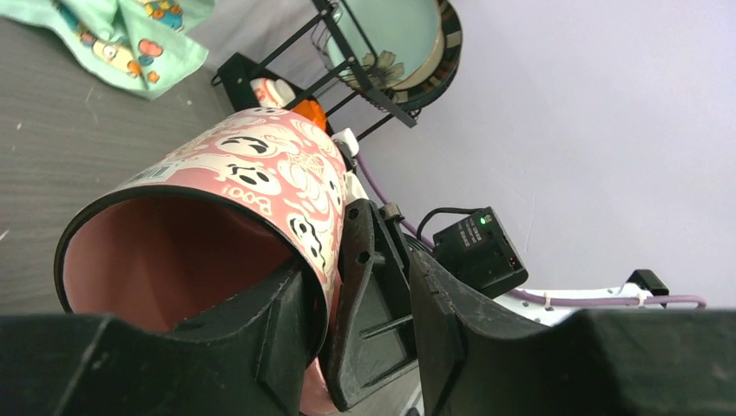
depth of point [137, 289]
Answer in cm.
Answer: Roughly 14.4cm.
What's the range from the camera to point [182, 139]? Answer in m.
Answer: Around 0.529m.
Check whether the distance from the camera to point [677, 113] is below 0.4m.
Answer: No.
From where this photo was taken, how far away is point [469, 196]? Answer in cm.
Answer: It's 83.3cm away.
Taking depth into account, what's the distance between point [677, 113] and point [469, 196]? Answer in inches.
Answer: Around 16.1in, point to point.
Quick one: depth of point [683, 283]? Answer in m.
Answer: I'd say 0.695m.
